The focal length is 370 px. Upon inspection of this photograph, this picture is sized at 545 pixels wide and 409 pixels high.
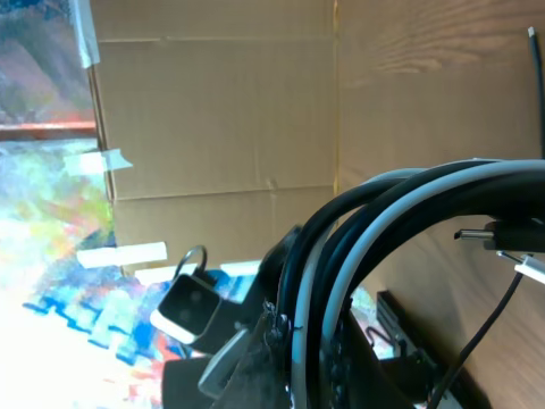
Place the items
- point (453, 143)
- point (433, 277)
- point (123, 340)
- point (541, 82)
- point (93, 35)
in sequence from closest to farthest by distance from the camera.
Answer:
point (541, 82)
point (453, 143)
point (433, 277)
point (93, 35)
point (123, 340)

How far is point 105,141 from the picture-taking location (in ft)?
3.049

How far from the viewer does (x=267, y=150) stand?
0.966m

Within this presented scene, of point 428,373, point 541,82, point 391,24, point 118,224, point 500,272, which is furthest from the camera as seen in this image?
point 118,224

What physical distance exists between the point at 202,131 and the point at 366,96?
1.380 feet

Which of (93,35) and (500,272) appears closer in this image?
(500,272)

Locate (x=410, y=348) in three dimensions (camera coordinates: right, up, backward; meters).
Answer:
(0.204, -0.212, -0.532)

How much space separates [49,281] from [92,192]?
10.73 inches

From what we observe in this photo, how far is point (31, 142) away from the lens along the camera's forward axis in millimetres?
917

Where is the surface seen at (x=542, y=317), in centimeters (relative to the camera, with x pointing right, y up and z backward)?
(24.2, -10.1, -31.4)

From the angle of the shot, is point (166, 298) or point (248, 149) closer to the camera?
point (166, 298)

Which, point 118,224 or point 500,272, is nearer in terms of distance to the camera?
point 500,272

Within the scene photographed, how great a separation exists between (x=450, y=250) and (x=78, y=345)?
1.028 m

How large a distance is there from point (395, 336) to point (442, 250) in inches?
7.27

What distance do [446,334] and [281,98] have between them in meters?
0.671

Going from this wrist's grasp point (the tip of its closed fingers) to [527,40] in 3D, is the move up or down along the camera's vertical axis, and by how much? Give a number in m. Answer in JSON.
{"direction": "up", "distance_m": 0.179}

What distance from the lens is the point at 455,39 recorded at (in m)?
0.414

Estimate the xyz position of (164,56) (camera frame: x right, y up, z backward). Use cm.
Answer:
(-25.7, 35.4, -89.0)

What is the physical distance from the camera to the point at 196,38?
0.886 meters

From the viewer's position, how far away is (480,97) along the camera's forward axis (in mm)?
377

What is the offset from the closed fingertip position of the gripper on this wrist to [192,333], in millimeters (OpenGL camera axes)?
(-67, -67, -198)

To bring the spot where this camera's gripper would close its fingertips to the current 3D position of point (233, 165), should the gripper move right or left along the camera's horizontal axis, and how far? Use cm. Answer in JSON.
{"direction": "left", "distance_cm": 10.5}

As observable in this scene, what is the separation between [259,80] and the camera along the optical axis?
0.922m

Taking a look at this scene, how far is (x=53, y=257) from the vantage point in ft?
3.248

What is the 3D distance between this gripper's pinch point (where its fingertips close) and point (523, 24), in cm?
36.2

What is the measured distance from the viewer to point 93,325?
1.046 m

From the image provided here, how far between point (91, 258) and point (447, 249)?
0.889 metres
